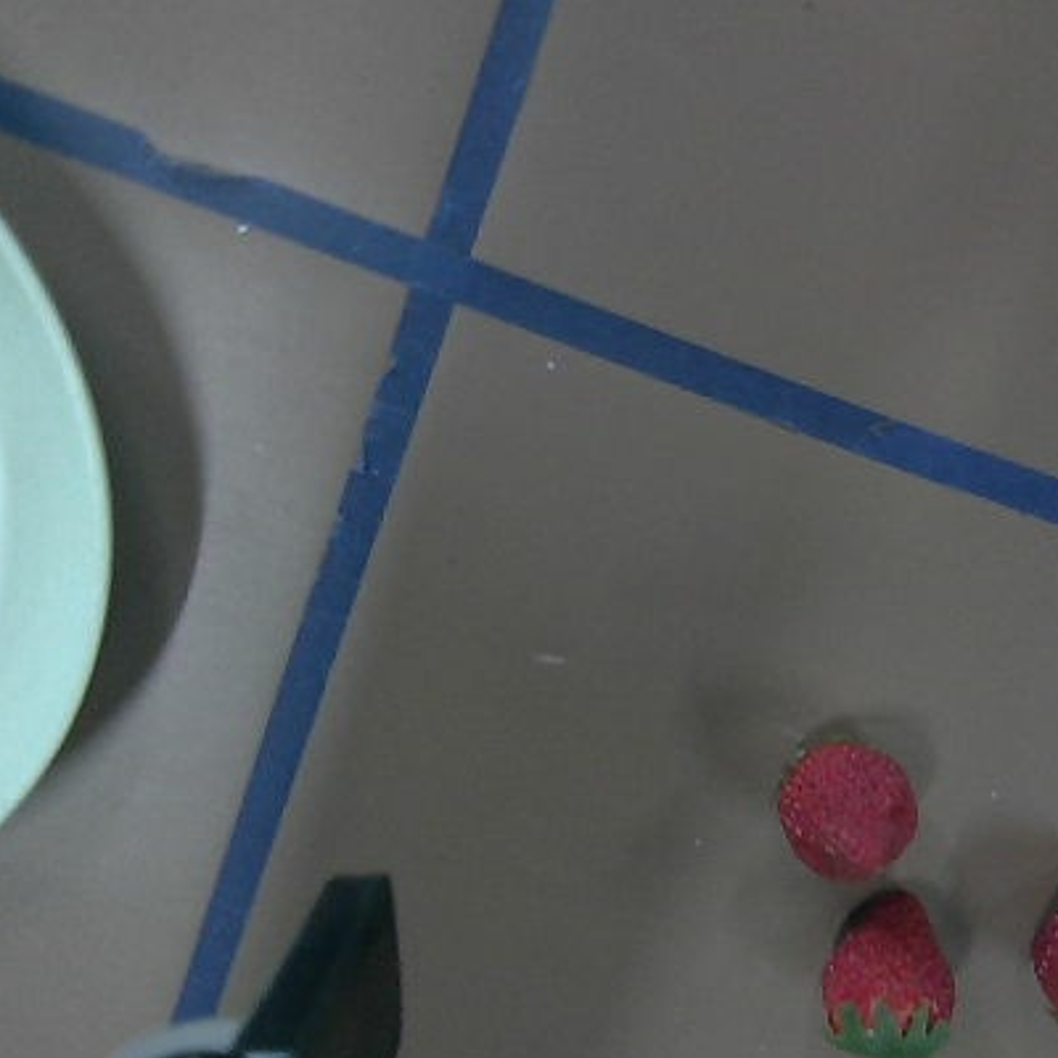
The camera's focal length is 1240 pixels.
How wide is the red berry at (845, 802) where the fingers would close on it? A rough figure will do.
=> Around 3 centimetres.
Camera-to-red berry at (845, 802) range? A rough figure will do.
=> Around 27 centimetres.
